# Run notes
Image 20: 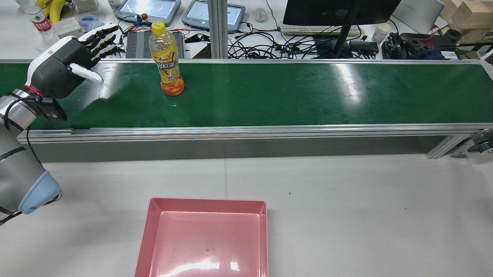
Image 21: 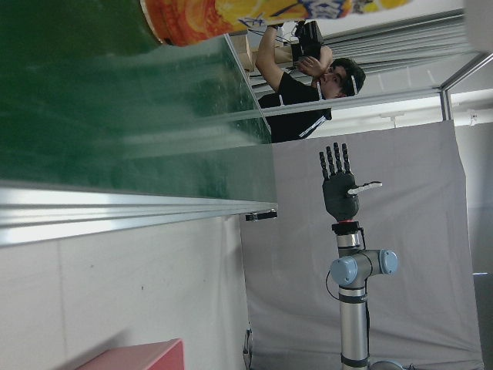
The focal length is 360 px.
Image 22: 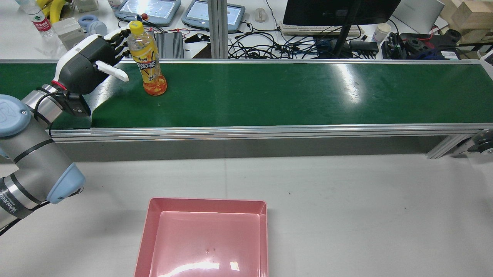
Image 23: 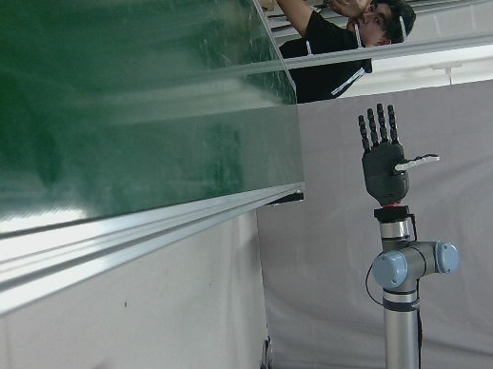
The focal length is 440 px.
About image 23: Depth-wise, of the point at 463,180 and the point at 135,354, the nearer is the point at 135,354.
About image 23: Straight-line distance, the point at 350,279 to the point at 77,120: 1428 mm.
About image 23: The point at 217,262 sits 1017 mm from the camera.
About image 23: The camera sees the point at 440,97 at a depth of 1394 mm.
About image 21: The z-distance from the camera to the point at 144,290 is 631 mm.
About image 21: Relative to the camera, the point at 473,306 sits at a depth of 1405 mm.
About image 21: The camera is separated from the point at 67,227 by 142 mm.
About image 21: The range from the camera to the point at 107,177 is 172 mm.
